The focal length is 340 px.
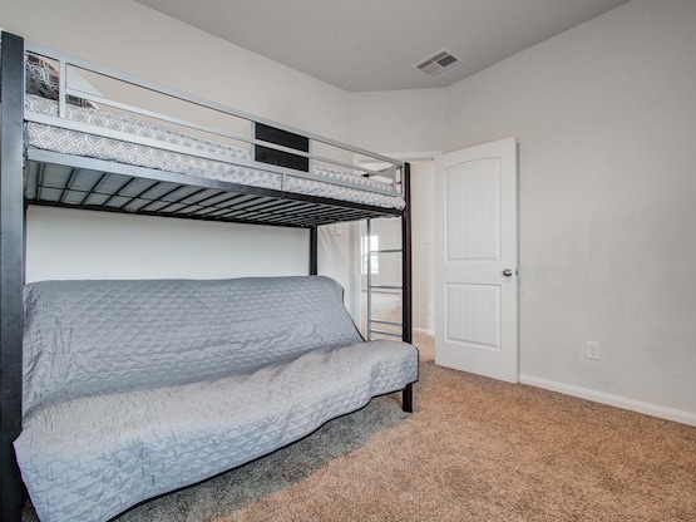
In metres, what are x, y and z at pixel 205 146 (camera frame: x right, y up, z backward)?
(-0.61, 0.49, -1.43)

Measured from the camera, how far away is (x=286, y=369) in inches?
59.6

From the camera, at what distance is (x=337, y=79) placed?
3095mm

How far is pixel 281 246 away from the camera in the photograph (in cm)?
275

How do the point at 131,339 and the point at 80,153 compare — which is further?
the point at 131,339

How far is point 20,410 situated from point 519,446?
1.93 m

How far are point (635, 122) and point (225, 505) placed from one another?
9.91 feet

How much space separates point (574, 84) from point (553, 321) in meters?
1.71

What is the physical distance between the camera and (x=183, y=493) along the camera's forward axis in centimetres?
128

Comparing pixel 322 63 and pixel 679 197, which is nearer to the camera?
pixel 679 197

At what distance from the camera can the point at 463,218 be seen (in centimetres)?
297

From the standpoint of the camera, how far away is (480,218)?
287 cm

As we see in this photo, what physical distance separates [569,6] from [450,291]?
2.15 meters

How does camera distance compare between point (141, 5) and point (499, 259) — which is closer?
point (141, 5)

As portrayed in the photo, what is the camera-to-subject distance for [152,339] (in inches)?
61.0

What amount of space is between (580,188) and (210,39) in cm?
285

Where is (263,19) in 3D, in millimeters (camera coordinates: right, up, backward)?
(-570, 1635, -2284)

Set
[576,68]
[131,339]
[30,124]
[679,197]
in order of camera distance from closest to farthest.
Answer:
[30,124] < [131,339] < [679,197] < [576,68]

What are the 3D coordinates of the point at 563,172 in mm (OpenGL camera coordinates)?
(1570, 644, -2502)

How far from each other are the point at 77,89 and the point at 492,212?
2690 millimetres

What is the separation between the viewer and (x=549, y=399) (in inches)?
90.2

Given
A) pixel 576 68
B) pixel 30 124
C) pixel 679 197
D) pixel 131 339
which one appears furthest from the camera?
pixel 576 68

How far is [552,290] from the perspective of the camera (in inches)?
99.9
